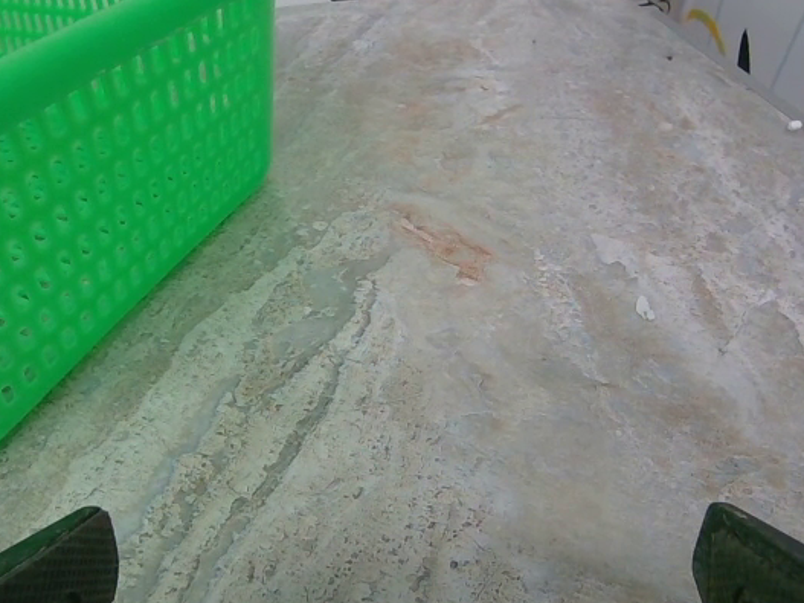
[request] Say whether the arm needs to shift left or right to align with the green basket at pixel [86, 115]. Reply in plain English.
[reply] From what I can see, left.
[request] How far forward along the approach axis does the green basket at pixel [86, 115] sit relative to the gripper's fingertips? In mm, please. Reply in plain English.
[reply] Approx. 78 mm.
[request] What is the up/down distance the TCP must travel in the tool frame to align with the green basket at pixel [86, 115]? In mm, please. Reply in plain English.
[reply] 55 mm up in the wrist view.
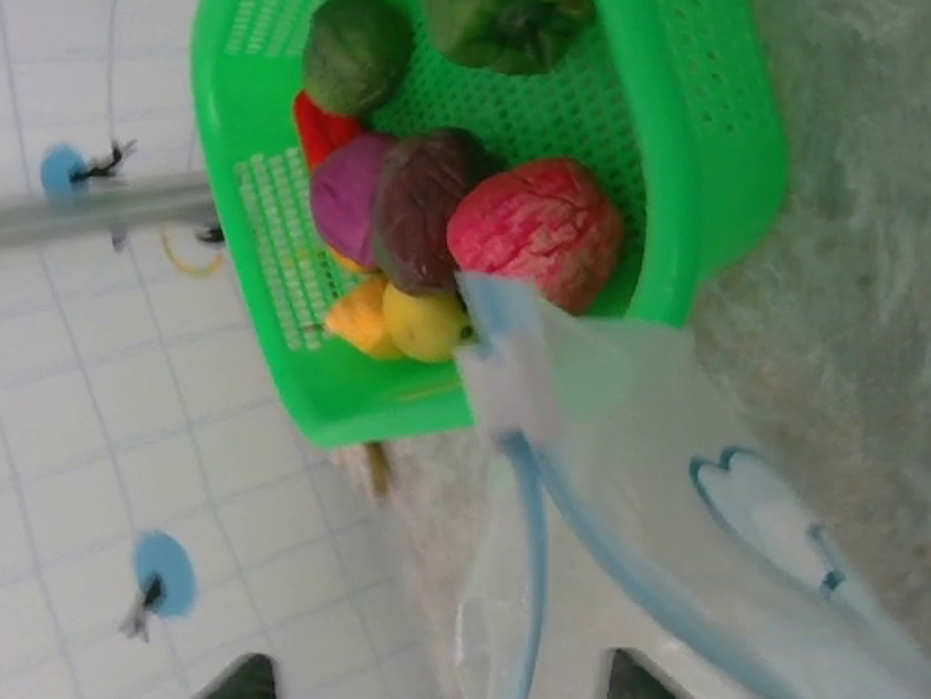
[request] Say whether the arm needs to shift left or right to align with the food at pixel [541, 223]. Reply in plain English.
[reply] From what I can see, right.
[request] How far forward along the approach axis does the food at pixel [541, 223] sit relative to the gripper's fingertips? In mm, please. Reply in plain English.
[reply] Approx. 208 mm.
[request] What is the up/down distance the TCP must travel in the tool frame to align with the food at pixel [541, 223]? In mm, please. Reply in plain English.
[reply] 23 mm up in the wrist view.
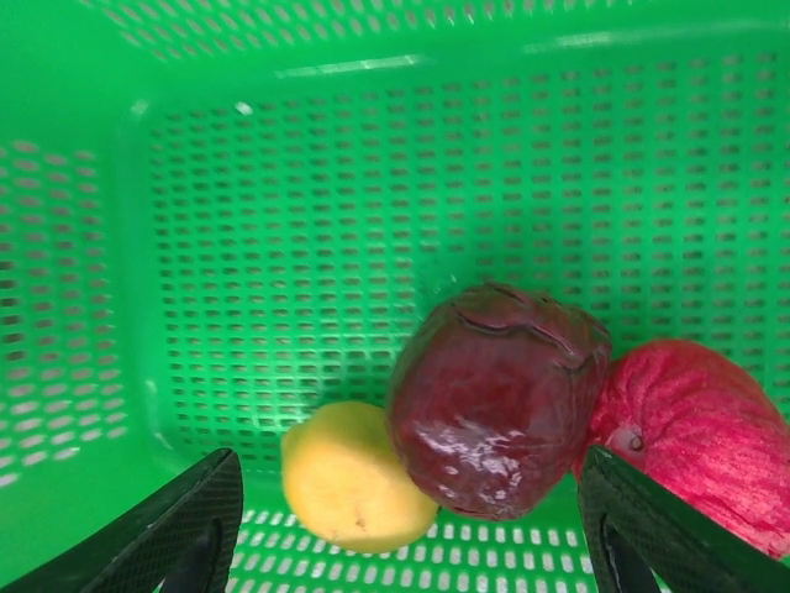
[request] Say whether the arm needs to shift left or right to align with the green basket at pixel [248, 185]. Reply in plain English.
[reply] From what I can see, left.
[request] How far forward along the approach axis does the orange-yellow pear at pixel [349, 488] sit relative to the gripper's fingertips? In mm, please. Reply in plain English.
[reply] Approx. 63 mm.
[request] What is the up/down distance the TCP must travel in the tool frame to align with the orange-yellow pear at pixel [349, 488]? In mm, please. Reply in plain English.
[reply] 73 mm down in the wrist view.
